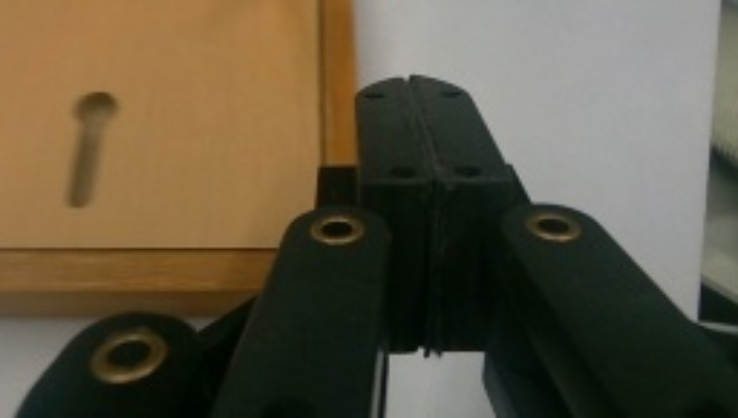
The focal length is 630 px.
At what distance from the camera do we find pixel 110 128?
0.144 metres

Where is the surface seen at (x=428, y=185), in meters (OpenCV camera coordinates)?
(0.008, -0.003, 0.087)

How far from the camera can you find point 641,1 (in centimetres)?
21.4

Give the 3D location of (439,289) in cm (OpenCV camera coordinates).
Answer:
(1.0, 1.1, 9.0)

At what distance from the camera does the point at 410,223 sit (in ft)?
0.290

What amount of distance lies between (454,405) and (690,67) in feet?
0.451

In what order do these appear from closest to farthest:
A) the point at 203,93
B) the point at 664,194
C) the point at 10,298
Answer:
the point at 10,298 < the point at 203,93 < the point at 664,194

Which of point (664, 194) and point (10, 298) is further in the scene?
point (664, 194)

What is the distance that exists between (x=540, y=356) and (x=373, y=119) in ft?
0.171

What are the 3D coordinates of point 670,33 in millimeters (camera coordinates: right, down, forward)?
(103, -60, 209)

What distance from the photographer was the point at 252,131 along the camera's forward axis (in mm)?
148

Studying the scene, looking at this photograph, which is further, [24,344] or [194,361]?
[24,344]

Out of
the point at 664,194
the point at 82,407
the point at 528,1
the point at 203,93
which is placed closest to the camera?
the point at 82,407

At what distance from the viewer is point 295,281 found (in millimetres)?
71

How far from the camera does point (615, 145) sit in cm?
18.5

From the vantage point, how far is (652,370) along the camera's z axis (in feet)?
0.190

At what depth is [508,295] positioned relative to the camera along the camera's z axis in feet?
0.253

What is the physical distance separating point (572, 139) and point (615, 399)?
0.457ft

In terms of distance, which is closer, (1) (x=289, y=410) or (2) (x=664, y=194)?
(1) (x=289, y=410)

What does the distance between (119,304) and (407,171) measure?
0.078 meters

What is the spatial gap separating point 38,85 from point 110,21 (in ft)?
0.081

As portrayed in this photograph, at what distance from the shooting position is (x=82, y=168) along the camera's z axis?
0.139 meters
